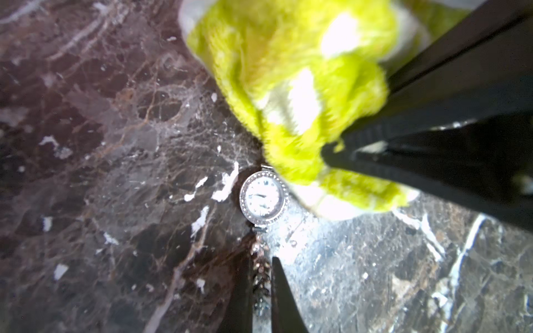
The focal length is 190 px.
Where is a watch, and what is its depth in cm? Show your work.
Pixel: (263, 197)
Edge pixels: (248, 177), (279, 218)
Span in pixels = √((279 - 248)² + (218 - 177)²) = 51 px
Real span ≈ 2.6 cm
Distance = focal length × real span / span in pixels = 190 × 2.6 / 51 = 9.7 cm
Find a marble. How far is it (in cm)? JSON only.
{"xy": [119, 126], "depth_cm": 8.9}
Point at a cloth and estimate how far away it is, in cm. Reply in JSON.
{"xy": [298, 60], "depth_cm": 5.9}
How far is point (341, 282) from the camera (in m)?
0.110
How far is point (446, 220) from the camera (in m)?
0.129
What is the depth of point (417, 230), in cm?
12.3
